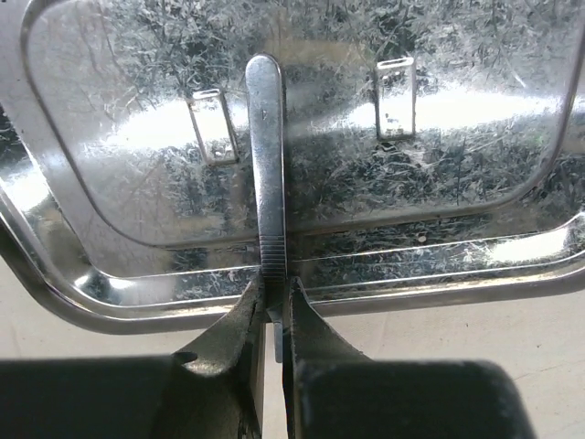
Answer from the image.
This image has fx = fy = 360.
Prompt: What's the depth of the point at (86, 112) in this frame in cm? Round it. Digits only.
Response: 12

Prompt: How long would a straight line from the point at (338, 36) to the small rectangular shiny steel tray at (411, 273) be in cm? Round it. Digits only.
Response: 9

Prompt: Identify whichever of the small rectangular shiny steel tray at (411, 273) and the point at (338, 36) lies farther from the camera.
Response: small rectangular shiny steel tray at (411, 273)

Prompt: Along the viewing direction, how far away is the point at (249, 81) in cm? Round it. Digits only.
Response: 11

